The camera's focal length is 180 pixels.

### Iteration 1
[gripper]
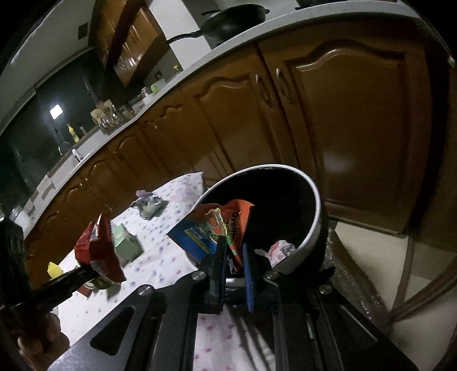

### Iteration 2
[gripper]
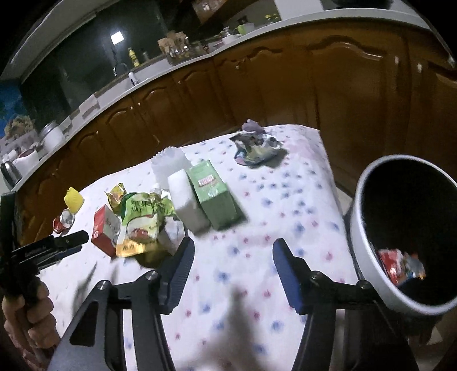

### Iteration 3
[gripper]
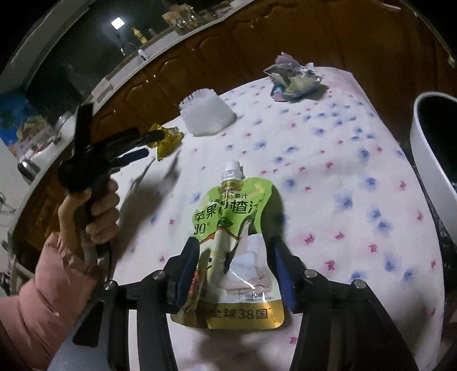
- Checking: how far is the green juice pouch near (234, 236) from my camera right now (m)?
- 0.112 metres
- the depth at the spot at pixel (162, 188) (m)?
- 0.238 metres
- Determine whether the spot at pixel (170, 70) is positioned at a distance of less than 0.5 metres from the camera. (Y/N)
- N
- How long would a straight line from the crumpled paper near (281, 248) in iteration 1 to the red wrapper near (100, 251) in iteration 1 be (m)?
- 0.301 metres
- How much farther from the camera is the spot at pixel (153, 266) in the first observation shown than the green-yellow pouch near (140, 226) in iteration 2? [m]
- 0.072 metres
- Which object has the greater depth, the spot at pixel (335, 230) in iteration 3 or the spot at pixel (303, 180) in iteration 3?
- the spot at pixel (303, 180) in iteration 3
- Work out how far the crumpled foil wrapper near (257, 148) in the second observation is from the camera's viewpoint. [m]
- 0.245 metres
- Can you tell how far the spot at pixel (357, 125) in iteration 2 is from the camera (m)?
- 0.461 metres
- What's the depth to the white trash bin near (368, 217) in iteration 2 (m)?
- 0.131 metres
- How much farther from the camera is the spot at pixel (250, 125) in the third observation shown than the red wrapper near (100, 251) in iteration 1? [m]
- 0.090 metres
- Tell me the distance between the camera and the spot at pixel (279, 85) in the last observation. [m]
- 0.202 metres
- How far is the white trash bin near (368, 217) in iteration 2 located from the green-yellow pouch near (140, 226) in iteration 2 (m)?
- 0.249 metres
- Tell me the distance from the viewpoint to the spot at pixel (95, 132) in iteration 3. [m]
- 1.081 metres
